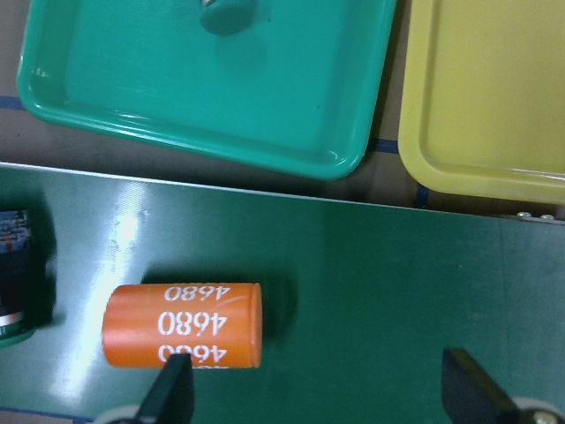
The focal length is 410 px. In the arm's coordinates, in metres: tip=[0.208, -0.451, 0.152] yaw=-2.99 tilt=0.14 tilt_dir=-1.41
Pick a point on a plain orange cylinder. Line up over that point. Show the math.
Plain orange cylinder: at (210, 321)
Where the gripper would land: (305, 312)
Gap right in the image ≈ -0.049 m
Gap up in the image ≈ 0.006 m, ignoring height (the point only appears below the landing spot because of the viewpoint)
Image right, in the arm's axes = (cos(yaw), sin(yaw)) = (cos(-2.99), sin(-2.99)) = (-0.989, -0.151)
Image up, in the arm's axes = (-sin(yaw), cos(yaw)) = (0.151, -0.989)
Move = gap right · image right + gap up · image up = -0.049 · (-0.989, -0.151) + 0.006 · (0.151, -0.989) = (0.049, 0.001) m
New position = tip + move = (0.208, -0.451) + (0.049, 0.001) = (0.257, -0.450) m
Length of the move = √(0.049² + 0.001²) = 0.049 m
Lined up to begin with (within 0.02 m)? 0.049 ≥ 0.02, so no
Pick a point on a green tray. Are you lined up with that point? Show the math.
Green tray: at (275, 94)
Where the gripper would land: (305, 312)
Gap right in the image ≈ -0.016 m
Gap up in the image ≈ 0.150 m
Image right, in the arm's axes = (cos(yaw), sin(yaw)) = (cos(-2.99), sin(-2.99)) = (-0.989, -0.151)
Image up, in the arm's axes = (-sin(yaw), cos(yaw)) = (0.151, -0.989)
Move = gap right · image right + gap up · image up = -0.016 · (-0.989, -0.151) + 0.150 · (0.151, -0.989) = (0.038, -0.146) m
New position = tip + move = (0.208, -0.451) + (0.038, -0.146) = (0.246, -0.597) m
Length of the move = √(0.038² + (-0.146)²) = 0.151 m
Lined up (within 0.02 m)? 0.151 ≥ 0.02, so no
